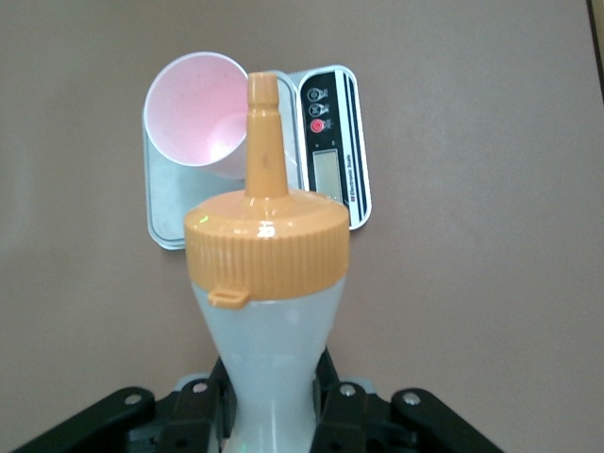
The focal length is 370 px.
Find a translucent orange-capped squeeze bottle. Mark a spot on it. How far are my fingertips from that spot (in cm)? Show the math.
Where the fingertips would meet: pixel (280, 361), depth ≈ 16.4 cm
Translucent orange-capped squeeze bottle: pixel (267, 244), depth ≈ 8.8 cm
Forward = object depth - fingertip depth = 8.8 - 16.4 = -7.6 cm
Right of the fingertips ≈ 0.2 cm
Down from the fingertips ≈ -5.6 cm
Distance = √(forward² + right² + down²) = √((-7.6)² + 0.2² + (-5.6)²) = 9.4 cm
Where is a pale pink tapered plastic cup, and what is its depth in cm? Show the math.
Position in the image: (195, 103)
Edges: (193, 166), (197, 53)
Apparent size = √((197 - 193)² + (166 - 53)²) = 113 px
True size ≈ 7.6 cm
Distance = focal length × true size / apparent size = 370 × 7.6 / 113 = 24.9 cm
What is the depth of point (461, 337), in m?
0.30
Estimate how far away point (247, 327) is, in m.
0.10
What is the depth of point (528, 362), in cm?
29.4
